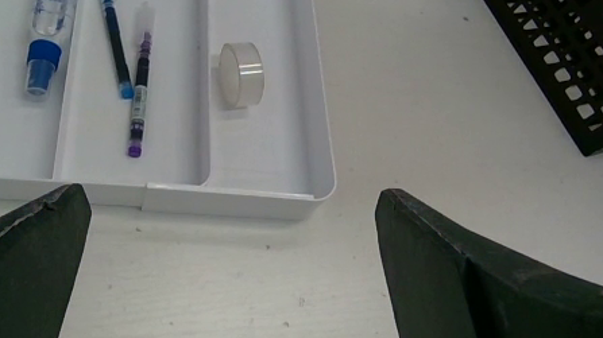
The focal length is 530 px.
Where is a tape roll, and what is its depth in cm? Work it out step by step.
Pixel: (242, 74)
Edges: (241, 42), (241, 108)
Apparent span = 108 - 42 = 66 px
Real span ~ 5.1 cm
Depth = focal length * real span / apparent span = 530 * 5.1 / 66 = 41.0 cm
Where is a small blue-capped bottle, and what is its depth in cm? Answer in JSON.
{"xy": [50, 14], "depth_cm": 39.7}
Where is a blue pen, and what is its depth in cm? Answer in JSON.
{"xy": [113, 34], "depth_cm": 42.7}
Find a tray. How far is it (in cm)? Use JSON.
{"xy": [266, 195], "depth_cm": 36.1}
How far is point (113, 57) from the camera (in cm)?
42.0
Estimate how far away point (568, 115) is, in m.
0.53
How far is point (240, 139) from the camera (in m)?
0.42
